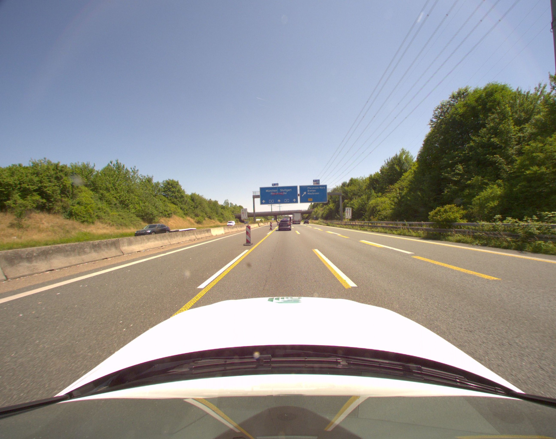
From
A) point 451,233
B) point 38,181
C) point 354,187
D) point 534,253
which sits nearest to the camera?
point 534,253

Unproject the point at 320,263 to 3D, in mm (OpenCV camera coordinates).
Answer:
(1334, 1547, 7220)

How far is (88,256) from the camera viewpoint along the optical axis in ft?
26.5

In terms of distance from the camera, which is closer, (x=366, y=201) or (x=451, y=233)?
(x=451, y=233)

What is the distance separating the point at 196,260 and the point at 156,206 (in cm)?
5032

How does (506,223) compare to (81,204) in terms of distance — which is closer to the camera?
(506,223)

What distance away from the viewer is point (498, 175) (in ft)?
56.6

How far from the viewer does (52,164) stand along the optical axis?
108ft

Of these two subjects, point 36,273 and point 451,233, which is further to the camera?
point 451,233

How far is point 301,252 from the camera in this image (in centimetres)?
985

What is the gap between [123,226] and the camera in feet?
125

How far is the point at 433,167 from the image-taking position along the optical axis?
2722cm

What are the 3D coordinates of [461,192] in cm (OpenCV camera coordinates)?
(1679, -242, 1948)

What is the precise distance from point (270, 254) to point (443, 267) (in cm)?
619

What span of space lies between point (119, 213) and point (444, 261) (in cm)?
4918

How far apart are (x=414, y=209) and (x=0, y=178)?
48.0m

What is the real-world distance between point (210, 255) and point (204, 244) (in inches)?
208

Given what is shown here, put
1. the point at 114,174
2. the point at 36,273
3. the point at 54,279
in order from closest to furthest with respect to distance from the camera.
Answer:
the point at 54,279 < the point at 36,273 < the point at 114,174

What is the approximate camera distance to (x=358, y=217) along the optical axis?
44.3 metres

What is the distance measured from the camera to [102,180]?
4160cm

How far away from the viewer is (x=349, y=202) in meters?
56.5

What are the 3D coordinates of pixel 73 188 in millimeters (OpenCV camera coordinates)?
(-32840, -4591, 32857)

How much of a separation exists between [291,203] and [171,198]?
42.6 meters
